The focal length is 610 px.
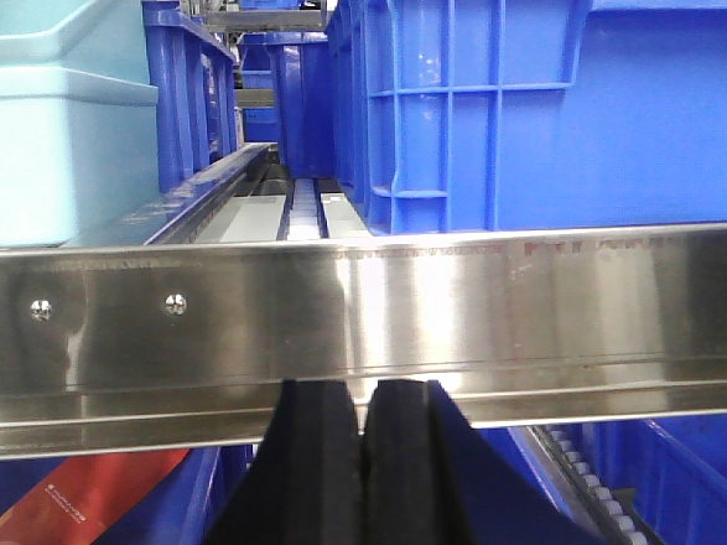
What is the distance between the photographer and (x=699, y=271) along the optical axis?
0.29 m

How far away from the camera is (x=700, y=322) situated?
0.29m

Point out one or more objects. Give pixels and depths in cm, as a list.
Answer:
- pale bin (48, 152): 35.2 cm

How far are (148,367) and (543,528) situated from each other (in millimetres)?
231

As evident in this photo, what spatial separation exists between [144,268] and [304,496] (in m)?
0.20

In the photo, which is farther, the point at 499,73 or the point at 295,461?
the point at 499,73

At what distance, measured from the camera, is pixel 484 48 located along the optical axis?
1.055 feet

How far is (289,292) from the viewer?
0.27m

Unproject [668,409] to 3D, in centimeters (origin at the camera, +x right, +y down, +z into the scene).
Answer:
(14.6, 6.6, 30.0)

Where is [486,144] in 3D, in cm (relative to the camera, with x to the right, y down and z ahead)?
(6.7, -7.1, 33.7)

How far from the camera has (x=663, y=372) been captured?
0.971ft

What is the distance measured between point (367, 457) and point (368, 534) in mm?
16

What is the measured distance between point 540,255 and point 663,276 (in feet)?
0.19

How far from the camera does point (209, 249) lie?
25.8 centimetres

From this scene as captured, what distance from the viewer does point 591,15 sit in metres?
0.32

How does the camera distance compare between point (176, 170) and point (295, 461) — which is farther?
point (176, 170)

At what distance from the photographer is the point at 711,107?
345mm

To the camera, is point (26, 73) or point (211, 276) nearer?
point (211, 276)
